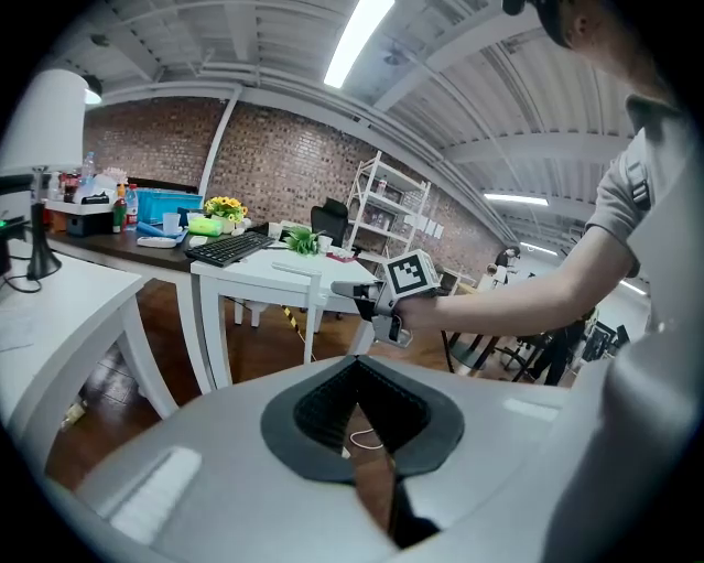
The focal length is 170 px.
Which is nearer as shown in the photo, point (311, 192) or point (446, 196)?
point (311, 192)

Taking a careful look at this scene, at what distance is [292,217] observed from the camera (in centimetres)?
238.3

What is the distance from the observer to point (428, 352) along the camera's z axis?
5.304 ft

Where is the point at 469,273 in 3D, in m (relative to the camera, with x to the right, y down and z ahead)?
(3.647, -0.217, 4.523)

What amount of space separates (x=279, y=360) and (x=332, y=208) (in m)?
1.574

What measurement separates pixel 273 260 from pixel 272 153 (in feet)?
7.898

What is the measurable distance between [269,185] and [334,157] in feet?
3.555

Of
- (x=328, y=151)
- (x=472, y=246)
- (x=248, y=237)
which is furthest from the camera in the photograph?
(x=472, y=246)

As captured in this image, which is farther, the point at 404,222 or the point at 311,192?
the point at 404,222

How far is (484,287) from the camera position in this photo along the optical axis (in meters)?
1.604

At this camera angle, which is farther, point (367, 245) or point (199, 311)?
point (367, 245)

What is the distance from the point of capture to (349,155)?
2256 mm

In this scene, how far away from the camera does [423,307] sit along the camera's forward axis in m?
0.270

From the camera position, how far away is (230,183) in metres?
1.858

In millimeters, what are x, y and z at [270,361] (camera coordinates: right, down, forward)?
(-548, 546, 1001)

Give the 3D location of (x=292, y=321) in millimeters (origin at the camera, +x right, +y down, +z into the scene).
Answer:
(-552, 372, 1483)

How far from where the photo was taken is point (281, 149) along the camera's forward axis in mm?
1912

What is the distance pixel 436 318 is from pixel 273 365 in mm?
1105

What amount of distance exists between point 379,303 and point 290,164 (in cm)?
267.3

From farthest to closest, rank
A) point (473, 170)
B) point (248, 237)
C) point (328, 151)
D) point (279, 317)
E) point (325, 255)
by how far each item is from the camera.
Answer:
1. point (473, 170)
2. point (328, 151)
3. point (279, 317)
4. point (325, 255)
5. point (248, 237)

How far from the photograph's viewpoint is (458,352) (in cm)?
164.2

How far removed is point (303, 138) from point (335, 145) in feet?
1.646

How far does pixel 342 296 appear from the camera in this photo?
0.477m
